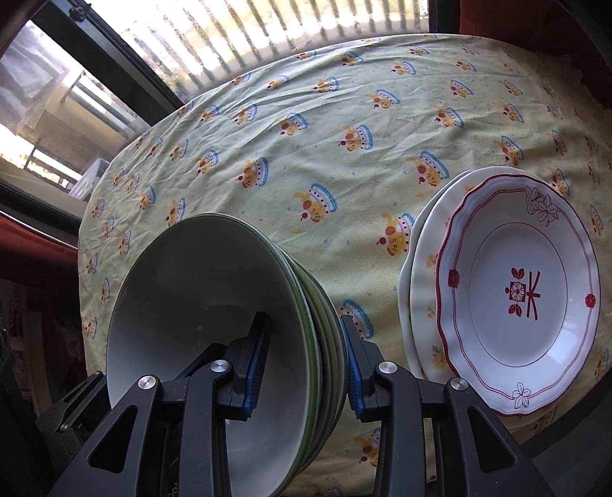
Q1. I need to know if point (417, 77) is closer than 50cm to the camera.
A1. yep

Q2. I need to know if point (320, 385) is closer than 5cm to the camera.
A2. nope

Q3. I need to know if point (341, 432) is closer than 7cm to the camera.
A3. nope

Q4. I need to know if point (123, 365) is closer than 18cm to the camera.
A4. yep

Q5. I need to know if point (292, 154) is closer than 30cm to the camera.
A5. yep

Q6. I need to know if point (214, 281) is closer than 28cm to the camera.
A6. yep

